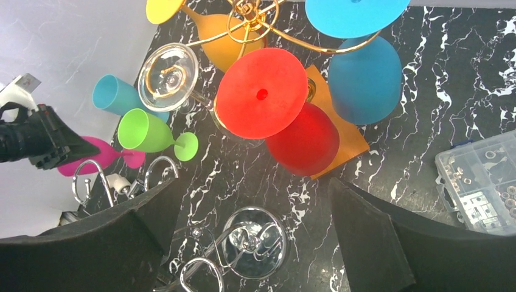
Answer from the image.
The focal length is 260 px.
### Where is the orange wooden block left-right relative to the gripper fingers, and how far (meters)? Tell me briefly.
It comes to 0.180 m right.

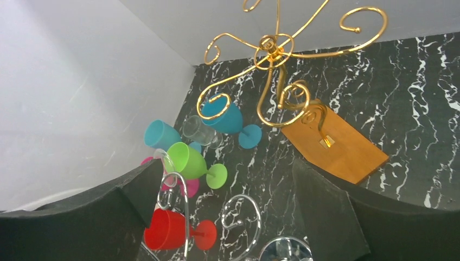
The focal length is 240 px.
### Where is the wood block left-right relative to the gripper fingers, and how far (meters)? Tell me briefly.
It comes to 0.257 m right.

